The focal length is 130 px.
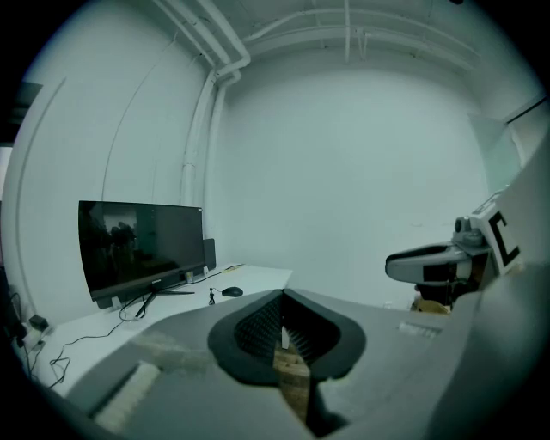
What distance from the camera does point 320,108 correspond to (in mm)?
880

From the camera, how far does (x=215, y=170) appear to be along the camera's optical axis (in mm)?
1016

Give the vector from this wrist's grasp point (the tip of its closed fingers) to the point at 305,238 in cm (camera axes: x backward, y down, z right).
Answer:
(-84.4, 6.7, 19.8)

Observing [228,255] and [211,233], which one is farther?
[228,255]

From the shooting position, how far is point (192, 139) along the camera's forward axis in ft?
2.500

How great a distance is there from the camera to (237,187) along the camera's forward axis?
112.8 cm

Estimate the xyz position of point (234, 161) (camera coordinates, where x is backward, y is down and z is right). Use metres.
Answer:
(-1.141, -0.581, -0.420)

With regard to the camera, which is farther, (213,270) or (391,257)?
(213,270)

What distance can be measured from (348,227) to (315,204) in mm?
290

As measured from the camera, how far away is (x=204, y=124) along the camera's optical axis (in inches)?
35.90

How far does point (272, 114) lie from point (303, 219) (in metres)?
1.029

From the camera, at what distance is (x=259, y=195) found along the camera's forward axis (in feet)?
3.493

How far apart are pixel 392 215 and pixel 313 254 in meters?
0.658

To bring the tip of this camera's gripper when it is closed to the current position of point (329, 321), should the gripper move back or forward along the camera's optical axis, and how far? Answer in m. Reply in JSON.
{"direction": "back", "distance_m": 0.057}

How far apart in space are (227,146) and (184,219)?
952mm

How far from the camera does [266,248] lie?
3.437 ft

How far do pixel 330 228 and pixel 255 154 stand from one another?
0.889 m

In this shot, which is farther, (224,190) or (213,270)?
(224,190)

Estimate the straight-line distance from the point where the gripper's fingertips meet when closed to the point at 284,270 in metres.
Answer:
0.908

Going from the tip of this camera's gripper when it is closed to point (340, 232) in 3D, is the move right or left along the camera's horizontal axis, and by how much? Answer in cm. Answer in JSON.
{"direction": "right", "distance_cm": 44.2}

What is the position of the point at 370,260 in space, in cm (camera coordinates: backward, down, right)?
(-80.8, 28.0, 67.6)

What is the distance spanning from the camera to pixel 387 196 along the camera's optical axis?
2.515ft

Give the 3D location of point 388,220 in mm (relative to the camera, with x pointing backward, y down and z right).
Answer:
(-767, -15, 797)

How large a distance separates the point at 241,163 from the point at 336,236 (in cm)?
102.8

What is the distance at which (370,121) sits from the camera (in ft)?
2.504
